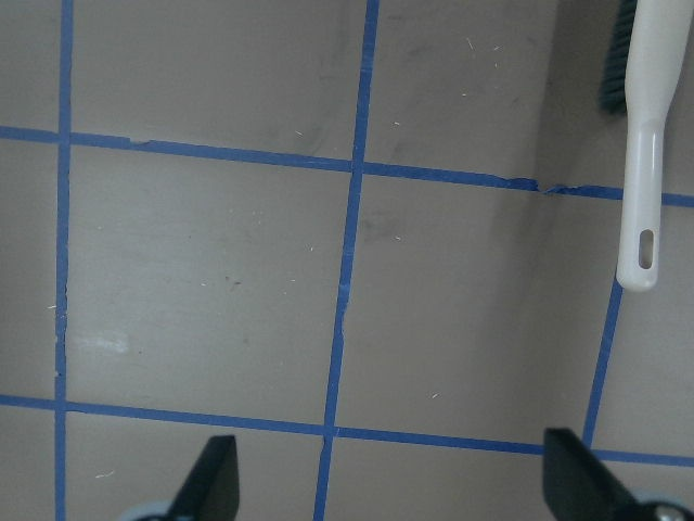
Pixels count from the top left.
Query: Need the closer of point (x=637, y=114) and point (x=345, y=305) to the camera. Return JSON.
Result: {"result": "point (x=637, y=114)"}
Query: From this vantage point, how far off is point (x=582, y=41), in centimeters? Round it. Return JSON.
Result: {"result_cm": 40}
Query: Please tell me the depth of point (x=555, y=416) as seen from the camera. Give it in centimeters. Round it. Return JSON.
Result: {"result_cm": 46}
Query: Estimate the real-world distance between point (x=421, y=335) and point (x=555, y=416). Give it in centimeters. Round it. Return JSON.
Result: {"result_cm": 15}
